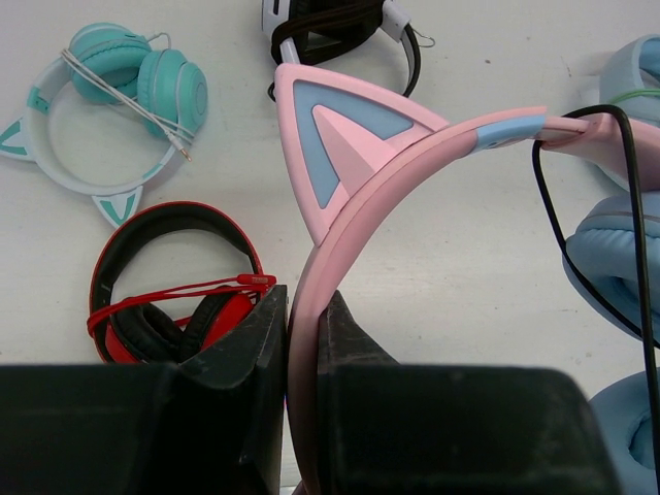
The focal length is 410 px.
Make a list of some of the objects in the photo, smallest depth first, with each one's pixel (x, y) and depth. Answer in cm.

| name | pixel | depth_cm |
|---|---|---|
| red and black headphones | [133, 330] | 32.4 |
| light blue headphones | [165, 84] | 39.3 |
| teal and white headphones | [107, 63] | 39.8 |
| black and white headphones | [303, 32] | 43.4 |

